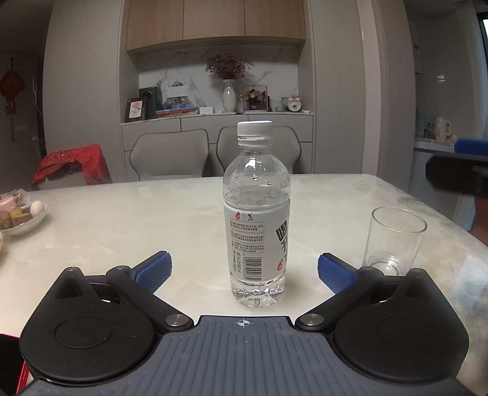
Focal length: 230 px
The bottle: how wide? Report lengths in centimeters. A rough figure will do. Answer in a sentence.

Width-wise, the bottle comes in at 5cm.

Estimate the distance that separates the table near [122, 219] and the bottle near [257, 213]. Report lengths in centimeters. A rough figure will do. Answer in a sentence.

The 3D distance between the table and the bottle comes to 36cm.

